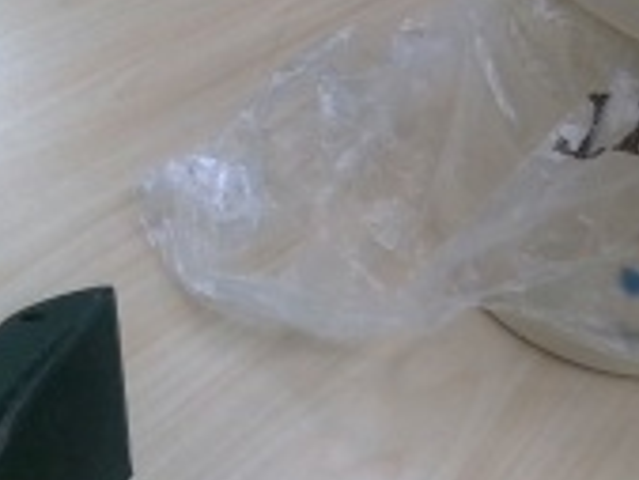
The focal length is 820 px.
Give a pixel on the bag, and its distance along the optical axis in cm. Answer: x=364, y=183, 29 centimetres
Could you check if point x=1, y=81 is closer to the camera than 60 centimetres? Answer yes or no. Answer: yes
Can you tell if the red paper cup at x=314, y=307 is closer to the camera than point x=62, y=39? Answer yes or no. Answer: No red paper cup in view, so I can't say.
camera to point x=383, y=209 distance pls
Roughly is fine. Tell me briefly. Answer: 29 centimetres from the camera.
